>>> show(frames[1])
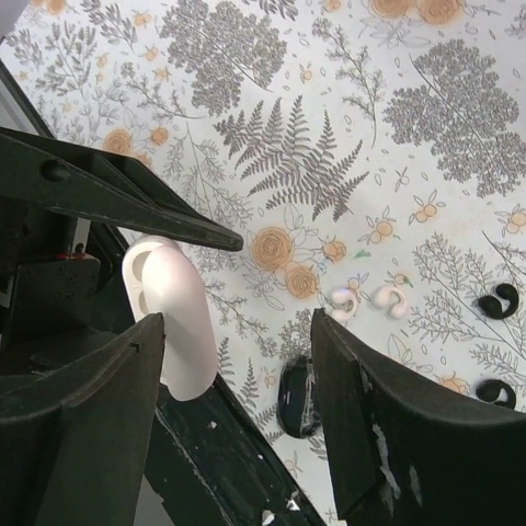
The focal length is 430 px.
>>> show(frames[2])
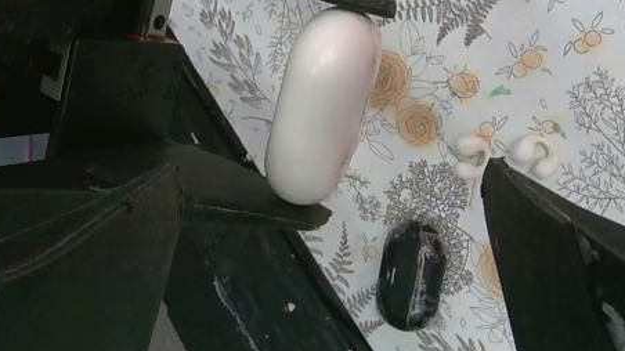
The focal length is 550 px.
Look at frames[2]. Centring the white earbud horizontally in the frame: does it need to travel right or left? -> left
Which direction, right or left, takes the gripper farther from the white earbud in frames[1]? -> left
